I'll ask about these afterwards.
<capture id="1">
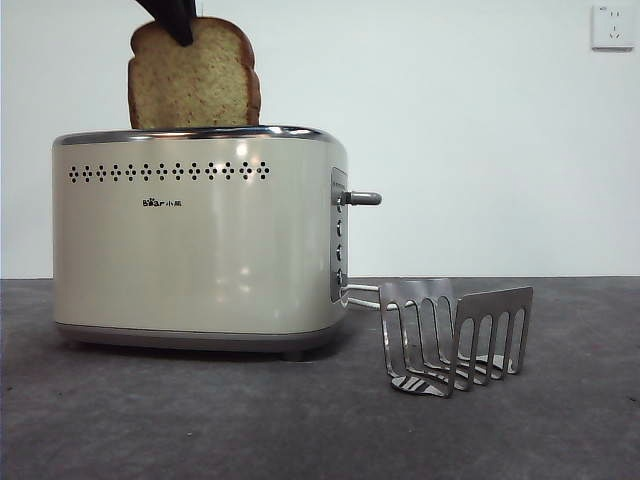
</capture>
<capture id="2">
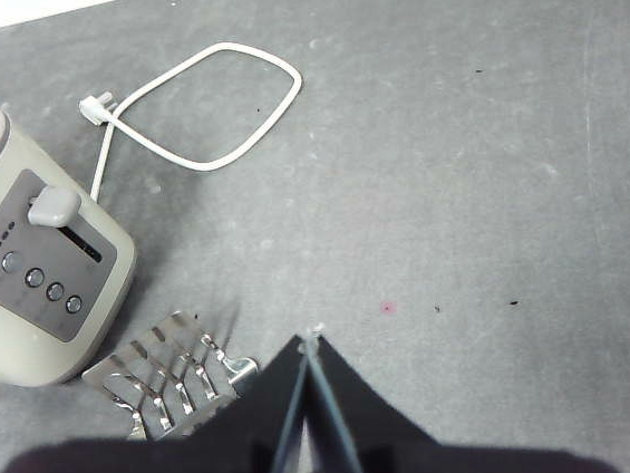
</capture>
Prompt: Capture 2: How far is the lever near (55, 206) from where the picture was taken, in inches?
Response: 12.8

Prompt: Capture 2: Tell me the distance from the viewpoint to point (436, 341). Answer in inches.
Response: 13.9

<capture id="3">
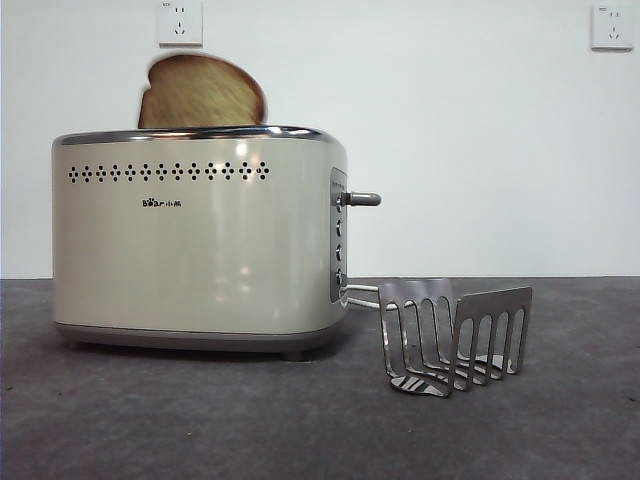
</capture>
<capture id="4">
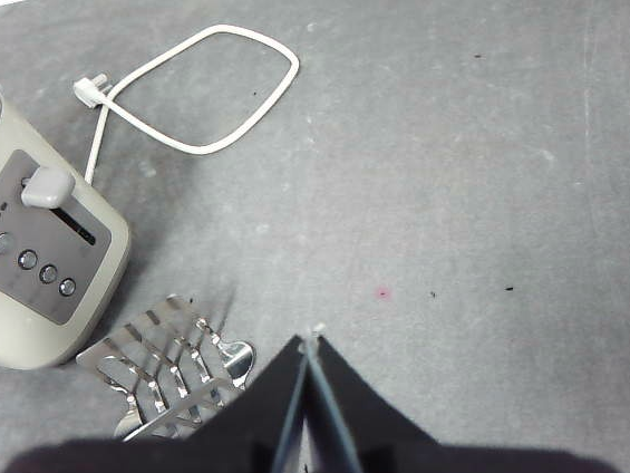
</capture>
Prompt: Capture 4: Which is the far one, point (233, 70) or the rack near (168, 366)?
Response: point (233, 70)

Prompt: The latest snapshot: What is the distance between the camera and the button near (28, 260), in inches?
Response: 13.2

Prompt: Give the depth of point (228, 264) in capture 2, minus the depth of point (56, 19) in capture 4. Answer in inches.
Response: -11.1

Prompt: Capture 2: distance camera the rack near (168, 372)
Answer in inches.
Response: 14.9

